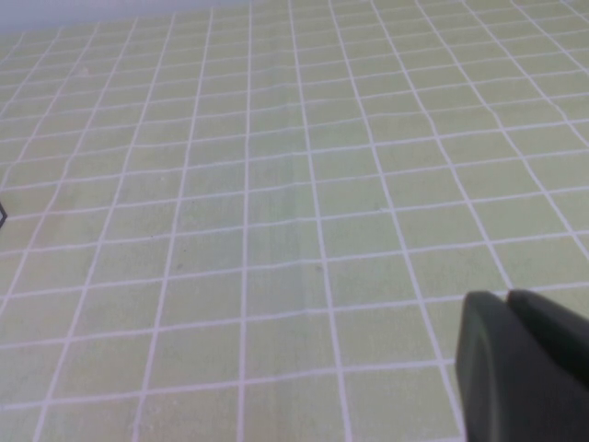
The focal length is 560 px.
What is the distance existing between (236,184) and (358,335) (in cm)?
16.1

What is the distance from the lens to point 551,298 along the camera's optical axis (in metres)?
0.30

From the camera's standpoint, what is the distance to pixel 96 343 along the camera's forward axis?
308 mm

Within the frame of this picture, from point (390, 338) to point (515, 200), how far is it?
13.7 centimetres

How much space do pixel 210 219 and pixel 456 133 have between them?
19.6 cm

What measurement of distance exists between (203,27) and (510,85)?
1.152 feet

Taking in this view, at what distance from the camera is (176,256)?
0.35 meters

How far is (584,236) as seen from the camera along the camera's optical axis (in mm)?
328

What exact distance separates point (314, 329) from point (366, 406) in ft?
0.17

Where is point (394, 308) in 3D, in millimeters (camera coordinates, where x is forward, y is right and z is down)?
(303, 55, 41)

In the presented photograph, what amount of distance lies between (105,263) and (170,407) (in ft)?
0.40

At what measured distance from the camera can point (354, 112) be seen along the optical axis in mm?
459

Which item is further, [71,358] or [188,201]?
[188,201]

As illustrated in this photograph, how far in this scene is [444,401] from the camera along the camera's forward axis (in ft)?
0.85

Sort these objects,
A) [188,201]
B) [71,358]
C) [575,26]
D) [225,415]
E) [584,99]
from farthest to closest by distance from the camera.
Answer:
[575,26], [584,99], [188,201], [71,358], [225,415]

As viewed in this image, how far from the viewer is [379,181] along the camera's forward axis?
1.270 feet

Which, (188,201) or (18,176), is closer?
(188,201)

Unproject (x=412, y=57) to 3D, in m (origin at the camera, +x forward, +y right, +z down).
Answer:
(0.522, 0.112, -0.163)

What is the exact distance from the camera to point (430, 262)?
325 millimetres

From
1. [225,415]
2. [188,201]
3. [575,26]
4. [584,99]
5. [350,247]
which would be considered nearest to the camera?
[225,415]

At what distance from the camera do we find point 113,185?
0.42m

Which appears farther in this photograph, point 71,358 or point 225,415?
point 71,358

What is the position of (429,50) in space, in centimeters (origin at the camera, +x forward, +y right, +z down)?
(53.0, 12.9, -17.2)
